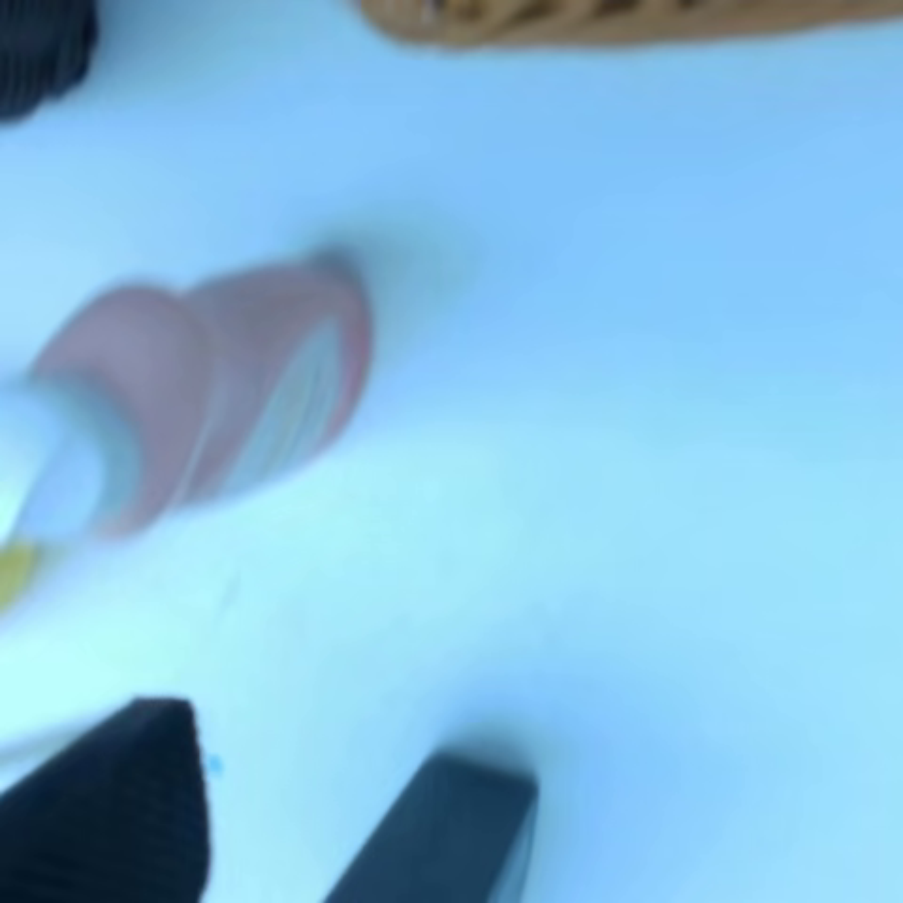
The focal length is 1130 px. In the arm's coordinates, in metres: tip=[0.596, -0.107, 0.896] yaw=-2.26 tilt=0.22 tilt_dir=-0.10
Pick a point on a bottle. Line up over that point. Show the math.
Bottle: pixel (170, 399)
Spot straight below the gripper: (700, 449)
Gap right in the picture ≈ -0.091 m
Gap up in the picture ≈ 0.024 m
Picture right, in the arm's axes = (cos(yaw), sin(yaw)) = (cos(-2.26), sin(-2.26)) = (-0.636, -0.772)
Picture up, in the arm's axes = (-sin(yaw), cos(yaw)) = (0.772, -0.636)
Move = gap right · picture right + gap up · picture up = -0.091 · (-0.636, -0.772) + 0.024 · (0.772, -0.636) = (0.076, 0.055) m
Target = tip + move = (0.596, -0.107) + (0.076, 0.055) = (0.672, -0.052) m
Distance to move = √(0.076² + 0.055²) = 0.094 m
Lined up before the move (within 0.02 m)? 0.094 ≥ 0.02, so no
